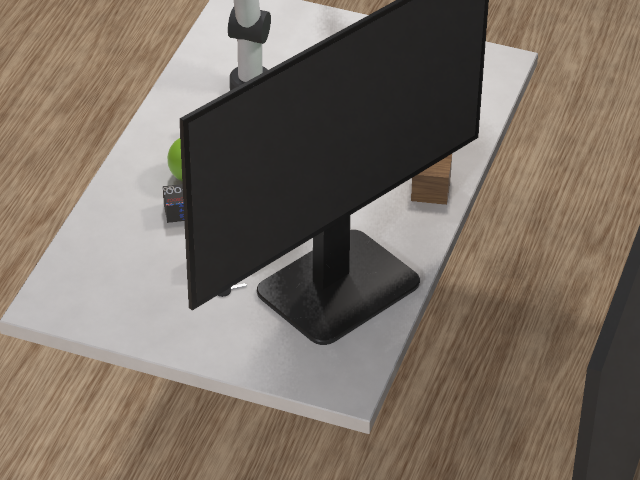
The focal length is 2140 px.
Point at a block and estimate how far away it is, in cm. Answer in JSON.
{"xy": [433, 183], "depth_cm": 348.2}
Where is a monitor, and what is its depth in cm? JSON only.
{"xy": [328, 161], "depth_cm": 315.5}
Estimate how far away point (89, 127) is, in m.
4.595
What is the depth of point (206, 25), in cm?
385.0
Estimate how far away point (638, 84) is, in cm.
471.3
